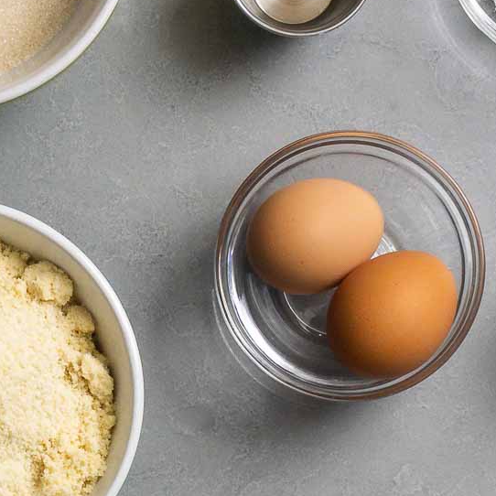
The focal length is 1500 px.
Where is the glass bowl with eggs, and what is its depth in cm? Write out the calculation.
Position in the image: (346, 268)
Edges: (247, 370), (442, 169)
Size in the image = √((442 − 247)² + (370 − 169)²) = 280 px
Actual size ≈ 11.6 cm
Depth = focal length × actual size / size in the image = 1500 × 11.6 / 280 = 62.1 cm
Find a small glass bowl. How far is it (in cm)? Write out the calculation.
Position in the image: (302, 320)
Edges: (242, 364), (436, 164)
Size in the image = √((436 − 242)² + (364 − 164)²) = 279 px
Actual size ≈ 11.8 cm
Depth = focal length × actual size / size in the image = 1500 × 11.8 / 279 = 63.4 cm
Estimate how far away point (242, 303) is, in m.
0.632
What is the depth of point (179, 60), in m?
0.636
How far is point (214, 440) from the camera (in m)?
0.637
